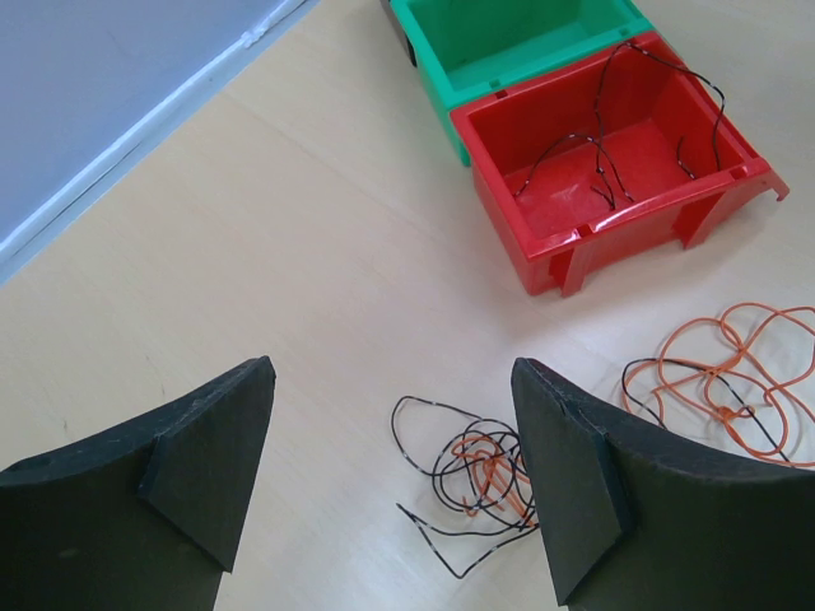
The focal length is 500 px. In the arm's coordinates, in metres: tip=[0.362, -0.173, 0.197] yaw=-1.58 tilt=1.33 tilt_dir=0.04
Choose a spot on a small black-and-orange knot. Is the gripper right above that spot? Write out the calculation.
Small black-and-orange knot: at (490, 477)
Where the gripper would land: (458, 458)
Offset right in the picture: about 0.019 m
Offset up in the picture: about -0.012 m
Picture right, in the arm's axes = (cos(yaw), sin(yaw)) = (cos(-1.58), sin(-1.58)) = (-0.009, -1.000)
Picture up, in the arm's axes = (-sin(yaw), cos(yaw)) = (1.000, -0.009)
Move = offset right * picture right + offset up * picture up = 0.019 * (-0.009, -1.000) + (-0.012) * (1.000, -0.009) = (-0.012, -0.019) m
New position = tip + move = (0.362, -0.173) + (-0.012, -0.019) = (0.350, -0.192) m
Distance to move = sqrt((-0.012)^2 + (-0.019)^2) = 0.022 m
Lined up (within 0.02 m)? 0.022 >= 0.02, so no
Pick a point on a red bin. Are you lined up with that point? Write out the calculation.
Red bin: at (560, 248)
Where the gripper would land: (458, 458)
Offset right in the picture: about 0.068 m
Offset up in the picture: about 0.096 m
Picture right, in the arm's axes = (cos(yaw), sin(yaw)) = (cos(-1.58), sin(-1.58)) = (-0.009, -1.000)
Picture up, in the arm's axes = (-sin(yaw), cos(yaw)) = (1.000, -0.009)
Move = offset right * picture right + offset up * picture up = 0.068 * (-0.009, -1.000) + 0.096 * (1.000, -0.009) = (0.095, -0.069) m
New position = tip + move = (0.362, -0.173) + (0.095, -0.069) = (0.457, -0.242) m
Distance to move = sqrt(0.095^2 + (-0.069)^2) = 0.117 m
Lined up (within 0.02 m)? 0.117 >= 0.02, so no
